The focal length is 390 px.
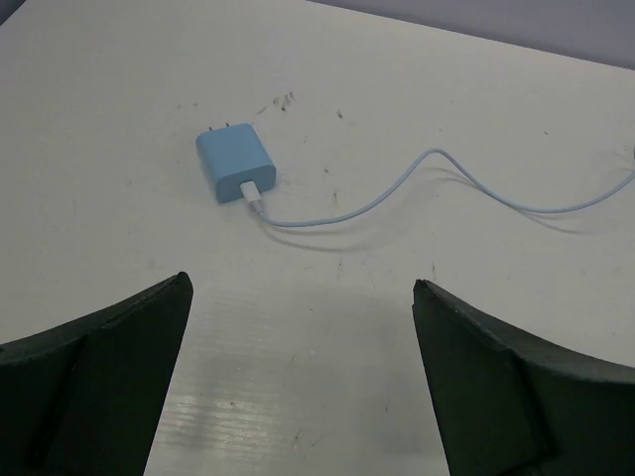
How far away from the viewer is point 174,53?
1.122 ft

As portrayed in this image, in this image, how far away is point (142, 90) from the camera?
0.31 m

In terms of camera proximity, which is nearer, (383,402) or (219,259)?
(383,402)

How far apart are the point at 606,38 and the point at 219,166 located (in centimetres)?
45.8

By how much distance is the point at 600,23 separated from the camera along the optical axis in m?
0.41

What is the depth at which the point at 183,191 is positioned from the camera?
0.871 ft

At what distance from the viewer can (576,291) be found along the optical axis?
0.27 meters

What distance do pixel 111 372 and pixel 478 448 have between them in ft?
0.29

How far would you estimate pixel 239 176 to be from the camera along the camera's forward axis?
0.25 m

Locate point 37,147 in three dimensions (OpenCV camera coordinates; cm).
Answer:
(-19.4, -6.5, 26.6)

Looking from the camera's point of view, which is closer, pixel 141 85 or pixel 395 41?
pixel 141 85

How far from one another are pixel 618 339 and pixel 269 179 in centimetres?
25.9

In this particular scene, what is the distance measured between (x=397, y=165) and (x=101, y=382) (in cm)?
26.6

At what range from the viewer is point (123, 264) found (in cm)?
23.2

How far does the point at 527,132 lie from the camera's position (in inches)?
14.15

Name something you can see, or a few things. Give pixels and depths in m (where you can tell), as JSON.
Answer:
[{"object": "pale blue cable", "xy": [394, 186]}, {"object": "light blue charger plug", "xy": [235, 165], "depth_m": 0.250}]

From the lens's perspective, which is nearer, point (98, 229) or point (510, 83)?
point (98, 229)

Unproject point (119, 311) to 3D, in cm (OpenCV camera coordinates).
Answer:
(-5.2, 1.9, 10.3)
